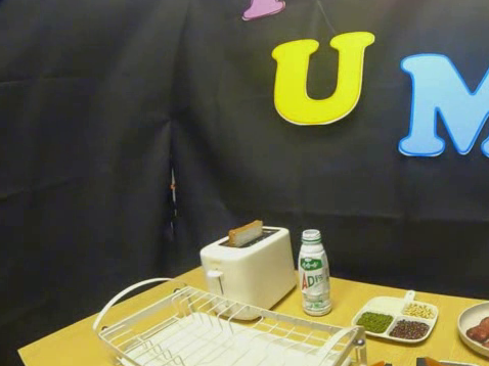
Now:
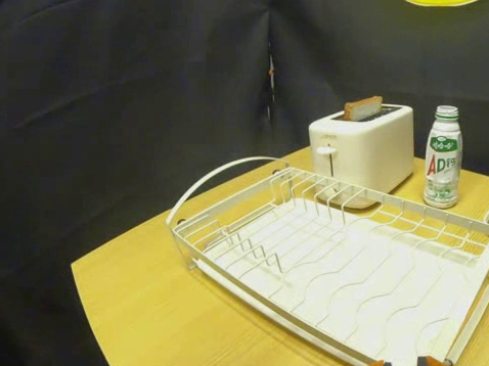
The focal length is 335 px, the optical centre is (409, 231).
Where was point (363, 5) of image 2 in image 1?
[250, 122]
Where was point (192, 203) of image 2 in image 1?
[112, 313]
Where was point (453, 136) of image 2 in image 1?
[318, 256]
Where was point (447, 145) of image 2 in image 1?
[313, 264]
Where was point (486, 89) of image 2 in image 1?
[353, 203]
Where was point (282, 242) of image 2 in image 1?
[185, 347]
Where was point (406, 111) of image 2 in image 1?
[283, 234]
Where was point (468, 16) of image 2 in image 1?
[336, 132]
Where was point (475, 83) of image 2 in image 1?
[344, 198]
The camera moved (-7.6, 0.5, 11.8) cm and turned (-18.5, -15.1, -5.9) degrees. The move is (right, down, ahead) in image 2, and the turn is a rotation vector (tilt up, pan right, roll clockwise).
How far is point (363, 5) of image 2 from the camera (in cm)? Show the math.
Same point in image 1: (250, 122)
Lens distortion: too large to triangulate
Estimated depth: about 66.7 cm
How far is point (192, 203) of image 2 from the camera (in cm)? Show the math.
Same point in image 1: (112, 313)
Lens distortion: too large to triangulate
Estimated depth: about 58.6 cm
